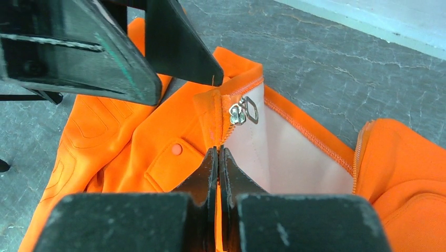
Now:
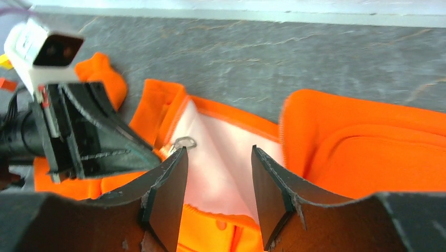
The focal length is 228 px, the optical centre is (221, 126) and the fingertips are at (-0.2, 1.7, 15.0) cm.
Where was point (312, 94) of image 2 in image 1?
[402, 129]
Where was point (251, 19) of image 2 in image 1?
[352, 27]
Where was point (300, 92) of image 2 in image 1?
[389, 121]
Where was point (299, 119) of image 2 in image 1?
[378, 150]
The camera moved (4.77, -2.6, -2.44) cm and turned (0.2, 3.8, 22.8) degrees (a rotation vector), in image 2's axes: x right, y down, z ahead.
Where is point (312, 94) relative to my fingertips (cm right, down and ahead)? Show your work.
In image 1: (402, 129)
Lens distortion: small
Corrected for the turn = (402, 129) rotated by (-0.2, -3.8, -22.8) degrees = (367, 65)
Disparity in x = 367 − 312 = 55 px
Pixels from centre = 367 − 221 = 146 px
Depth = (focal length × move right − pixels from centre × move ahead) / disparity = (228 × 4.77 − 146 × (-2.44)) / 55 = (1087.56 − (-356.24)) / 55 = 1443.8 / 55 = 26.3 cm
Right of the camera = (x − centre x) × depth / focal length = (312 − 221) × 26.3 / 228 = 10.5 cm
Down from the camera = (y − centre y) × depth / focal length = (94 − 126) × 26.3 / 228 = -3.7 cm
Offset = (right, down, depth) − fingertips = (10.5, -3.7, 26.3) − (-0.2, 1.7, 15.0) = (10.7, -5.4, 11.3) cm
Would closing now pinch that exact spot? no
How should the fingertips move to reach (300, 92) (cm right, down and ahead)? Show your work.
In image 1: (389, 121)
Lens distortion: small
Corrected for the turn = (389, 121) rotated by (-0.2, -3.8, -22.8) degrees = (353, 63)
Disparity in x = 353 − 300 = 53 px
Pixels from centre = 353 − 221 = 132 px
Depth = (focal length × move right − pixels from centre × move ahead) / disparity = (228 × 4.77 − 132 × (-2.44)) / 53 = (1087.56 − (-322.08)) / 53 = 1409.64 / 53 = 26.6 cm
Right of the camera = (x − centre x) × depth / focal length = (300 − 221) × 26.6 / 228 = 9.2 cm
Down from the camera = (y − centre y) × depth / focal length = (92 − 126) × 26.6 / 228 = -4.0 cm
Offset = (right, down, depth) − fingertips = (9.2, -4.0, 26.6) − (-0.2, 1.7, 15.0) = (9.4, -5.7, 11.6) cm
Would closing now pinch that exact spot? no
